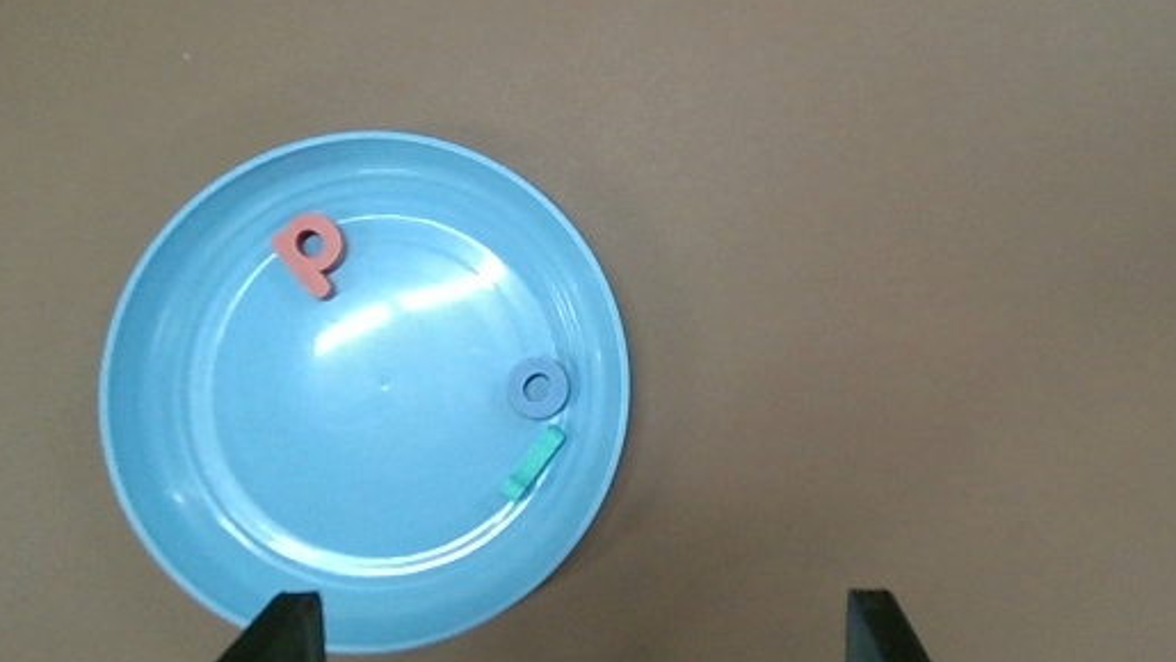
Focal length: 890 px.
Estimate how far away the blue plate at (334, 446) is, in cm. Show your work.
Physical span ~ 19.8 cm
Edges: (114, 317), (617, 461)
Apparent span = sqrt((617 - 114)**2 + (461 - 317)**2) = 523 px
Depth = focal length * physical span / apparent span = 890 * 19.8 / 523 = 33.7 cm
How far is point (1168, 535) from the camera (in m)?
0.380
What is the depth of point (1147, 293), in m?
0.391
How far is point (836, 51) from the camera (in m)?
0.388
